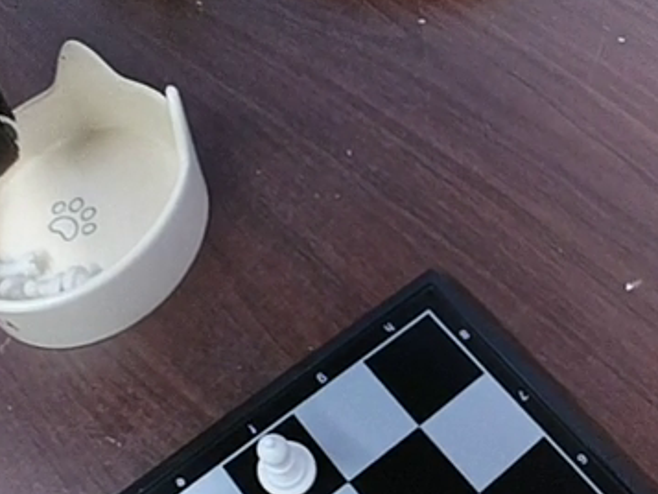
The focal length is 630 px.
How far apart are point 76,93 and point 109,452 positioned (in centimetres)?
17.2

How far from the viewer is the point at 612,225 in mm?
268

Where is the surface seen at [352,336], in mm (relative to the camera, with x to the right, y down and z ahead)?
(9, 33, 232)

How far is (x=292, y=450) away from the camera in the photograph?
0.196 meters

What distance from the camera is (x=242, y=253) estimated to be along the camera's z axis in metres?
0.275

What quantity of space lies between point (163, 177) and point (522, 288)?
0.558 ft

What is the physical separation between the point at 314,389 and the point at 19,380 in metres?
0.136

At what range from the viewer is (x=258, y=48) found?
35.1 centimetres

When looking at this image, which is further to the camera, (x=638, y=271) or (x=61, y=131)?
(x=61, y=131)

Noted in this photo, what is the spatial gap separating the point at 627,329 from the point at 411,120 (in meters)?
0.147

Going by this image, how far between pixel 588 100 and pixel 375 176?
128 millimetres

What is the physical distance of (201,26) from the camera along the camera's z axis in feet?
1.212

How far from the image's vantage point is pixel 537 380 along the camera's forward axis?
8.44 inches

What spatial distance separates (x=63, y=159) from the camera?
0.994ft

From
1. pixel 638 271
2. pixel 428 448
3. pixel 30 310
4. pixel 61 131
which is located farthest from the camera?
pixel 61 131

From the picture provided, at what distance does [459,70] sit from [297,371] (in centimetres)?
19.4

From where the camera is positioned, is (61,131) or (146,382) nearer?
(146,382)

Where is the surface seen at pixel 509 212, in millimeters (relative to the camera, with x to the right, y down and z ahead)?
(81, -16, 276)

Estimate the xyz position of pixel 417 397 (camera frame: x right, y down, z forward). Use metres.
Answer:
(0.031, 0.053, 0.215)

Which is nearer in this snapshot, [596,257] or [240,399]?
[240,399]

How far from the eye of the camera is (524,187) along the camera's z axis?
11.15 inches

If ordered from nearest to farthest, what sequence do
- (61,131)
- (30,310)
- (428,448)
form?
1. (428,448)
2. (30,310)
3. (61,131)

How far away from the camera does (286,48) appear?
1.146ft
